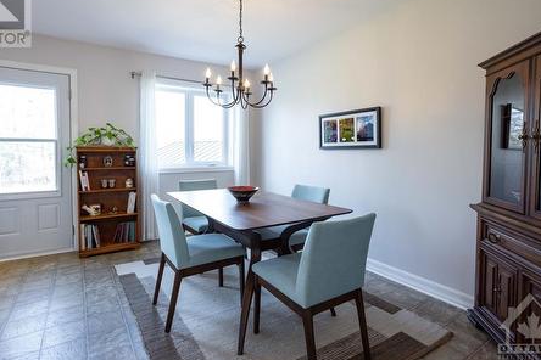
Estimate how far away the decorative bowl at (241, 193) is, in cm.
245.7
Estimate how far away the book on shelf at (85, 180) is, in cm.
338.3
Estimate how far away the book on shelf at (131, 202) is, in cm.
363.9
